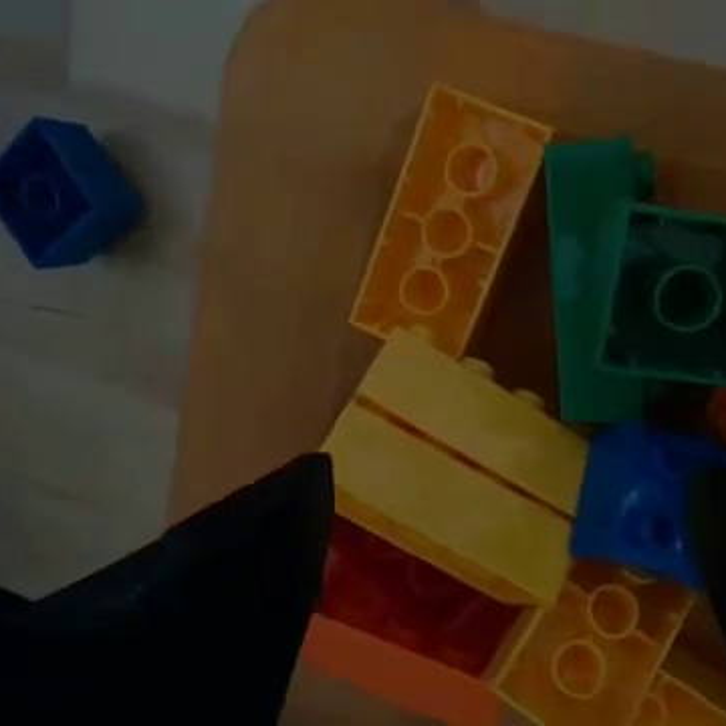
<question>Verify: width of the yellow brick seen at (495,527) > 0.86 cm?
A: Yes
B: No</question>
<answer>A</answer>
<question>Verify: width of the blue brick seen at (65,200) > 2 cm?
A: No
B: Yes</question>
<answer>B</answer>
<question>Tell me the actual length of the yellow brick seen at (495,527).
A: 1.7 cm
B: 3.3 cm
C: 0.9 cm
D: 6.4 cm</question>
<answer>D</answer>
